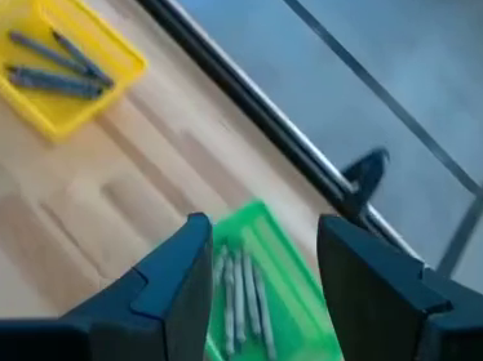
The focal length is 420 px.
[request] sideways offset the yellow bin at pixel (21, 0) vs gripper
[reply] Around 215 mm to the left.
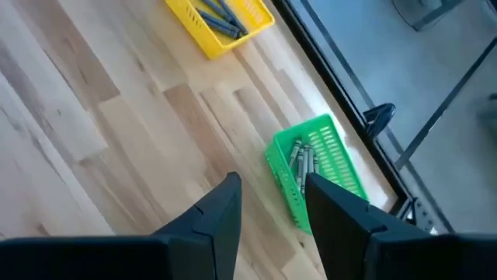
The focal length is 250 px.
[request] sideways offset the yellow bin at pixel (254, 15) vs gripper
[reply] Around 10 mm to the left.
